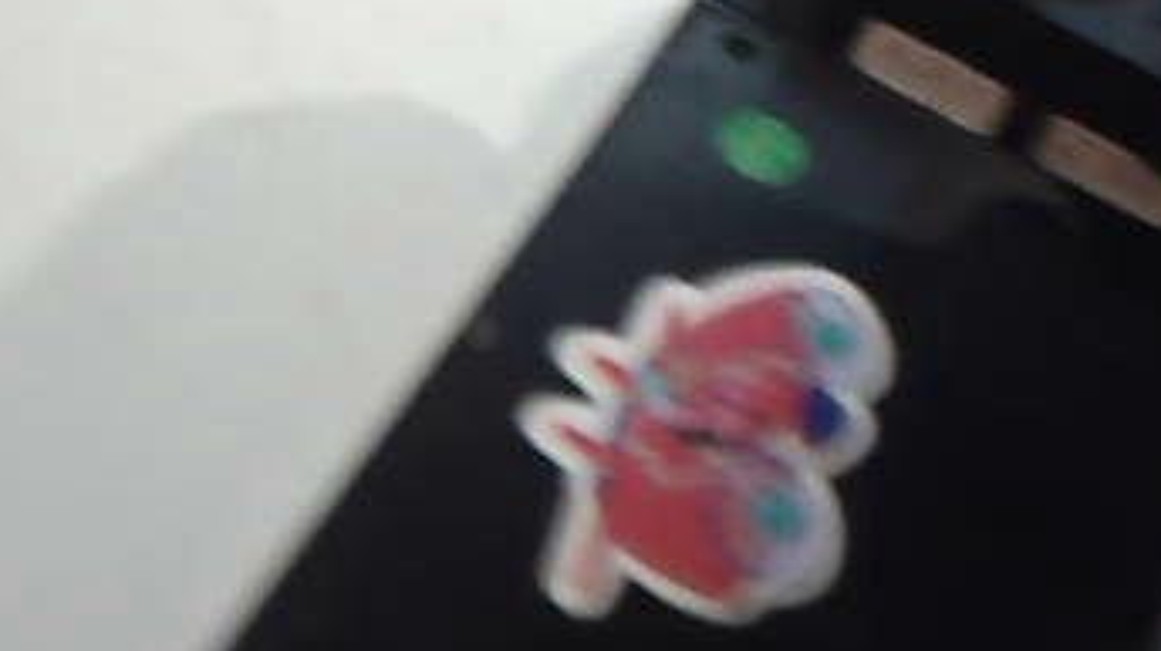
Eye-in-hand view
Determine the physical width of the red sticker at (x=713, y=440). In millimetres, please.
35 mm
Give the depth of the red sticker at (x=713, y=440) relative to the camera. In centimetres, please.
15.3 cm
